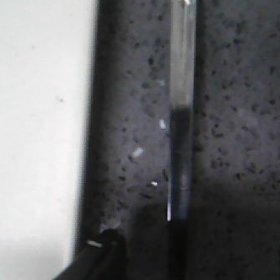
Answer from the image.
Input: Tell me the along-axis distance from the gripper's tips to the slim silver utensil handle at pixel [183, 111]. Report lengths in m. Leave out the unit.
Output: 0.032
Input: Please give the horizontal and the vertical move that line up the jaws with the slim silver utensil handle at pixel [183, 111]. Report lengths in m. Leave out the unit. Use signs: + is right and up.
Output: (-0.008, +0.033)
